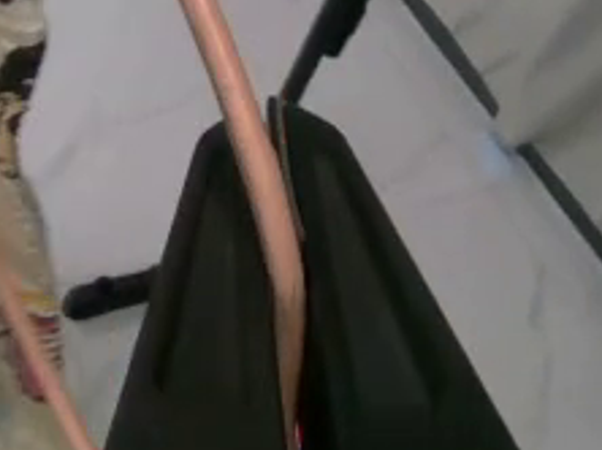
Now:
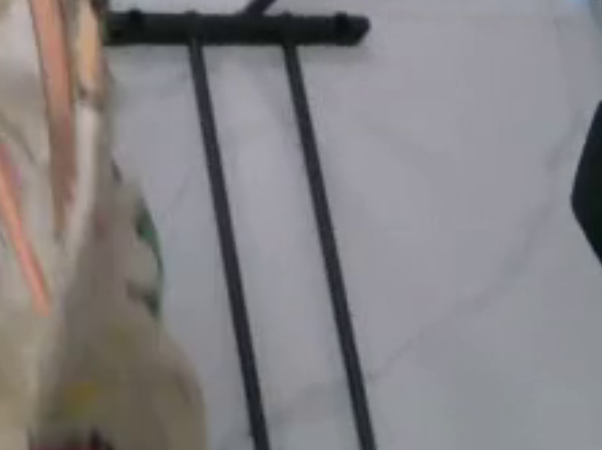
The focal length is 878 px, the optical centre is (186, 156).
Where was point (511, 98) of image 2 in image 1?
[473, 267]
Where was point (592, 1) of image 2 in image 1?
[513, 161]
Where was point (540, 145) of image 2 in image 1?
[516, 303]
